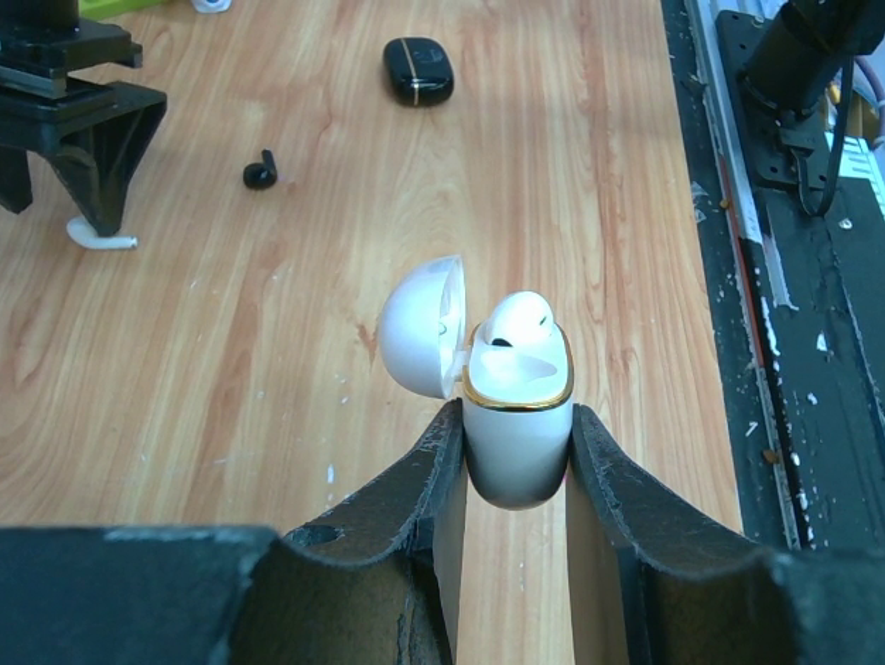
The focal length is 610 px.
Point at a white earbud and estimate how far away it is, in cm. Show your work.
Location: (520, 324)
Opposite edges: (489, 319), (553, 319)
Size in the image = 553 - 489 = 64 px
Actual size ~ 1.5 cm
Depth = focal length * actual size / size in the image = 610 * 1.5 / 64 = 14.3 cm
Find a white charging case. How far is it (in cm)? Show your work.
Location: (516, 378)
Opposite edges: (414, 271), (564, 469)
Size in the image = sqrt((564 - 414)**2 + (469 - 271)**2) = 248 px
Actual size ~ 4.9 cm
Depth = focal length * actual size / size in the image = 610 * 4.9 / 248 = 12.1 cm
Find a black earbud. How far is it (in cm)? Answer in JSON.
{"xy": [262, 170], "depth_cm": 35.1}
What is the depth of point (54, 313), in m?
0.299
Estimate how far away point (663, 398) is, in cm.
34.6
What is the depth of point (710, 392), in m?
0.354
